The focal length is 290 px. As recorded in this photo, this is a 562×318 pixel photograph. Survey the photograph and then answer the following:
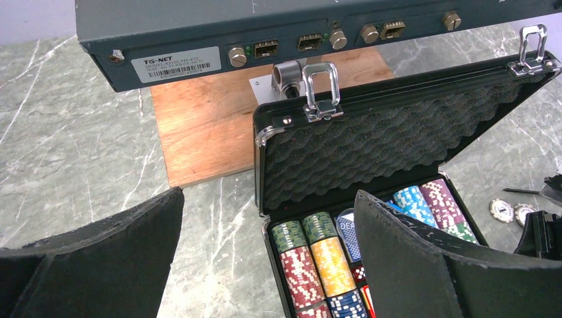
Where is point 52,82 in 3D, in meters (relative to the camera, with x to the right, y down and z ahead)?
(-0.401, -0.138, 0.498)

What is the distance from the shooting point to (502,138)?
52.1 cm

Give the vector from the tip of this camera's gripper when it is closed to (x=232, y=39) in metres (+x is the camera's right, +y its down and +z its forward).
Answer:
(-0.022, -0.089, 0.019)

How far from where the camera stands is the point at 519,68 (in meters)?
0.251

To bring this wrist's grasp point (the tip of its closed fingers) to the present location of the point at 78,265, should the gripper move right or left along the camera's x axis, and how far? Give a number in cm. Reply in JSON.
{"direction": "left", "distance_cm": 4.3}

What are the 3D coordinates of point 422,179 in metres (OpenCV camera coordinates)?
(0.213, 0.028, 0.426)

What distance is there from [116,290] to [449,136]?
38.8 centimetres

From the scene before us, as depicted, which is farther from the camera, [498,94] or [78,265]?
[498,94]

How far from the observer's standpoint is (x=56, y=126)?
18.19 inches

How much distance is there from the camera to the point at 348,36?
7.65 inches

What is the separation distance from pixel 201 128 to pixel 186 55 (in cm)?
31.1

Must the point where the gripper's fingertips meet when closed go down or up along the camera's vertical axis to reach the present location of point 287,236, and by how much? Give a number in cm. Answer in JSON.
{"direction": "down", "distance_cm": 8.0}

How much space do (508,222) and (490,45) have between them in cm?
41.0

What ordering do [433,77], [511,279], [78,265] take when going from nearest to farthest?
[511,279] < [78,265] < [433,77]

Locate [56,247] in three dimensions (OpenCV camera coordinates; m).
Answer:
(-0.056, 0.022, 0.071)

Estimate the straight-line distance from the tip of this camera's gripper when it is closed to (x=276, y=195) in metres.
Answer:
0.207

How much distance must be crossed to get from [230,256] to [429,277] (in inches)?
14.04

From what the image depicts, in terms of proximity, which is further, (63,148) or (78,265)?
(63,148)

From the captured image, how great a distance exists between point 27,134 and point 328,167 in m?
0.478

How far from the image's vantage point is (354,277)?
0.374m

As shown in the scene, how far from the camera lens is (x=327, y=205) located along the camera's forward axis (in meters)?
0.399

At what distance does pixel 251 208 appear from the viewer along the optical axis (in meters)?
0.430

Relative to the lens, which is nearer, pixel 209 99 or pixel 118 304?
pixel 118 304

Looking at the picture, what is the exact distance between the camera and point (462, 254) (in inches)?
2.76

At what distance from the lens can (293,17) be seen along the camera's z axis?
0.549 feet

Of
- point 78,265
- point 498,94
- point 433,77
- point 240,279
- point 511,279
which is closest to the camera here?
point 511,279

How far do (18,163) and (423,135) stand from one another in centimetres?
57.4
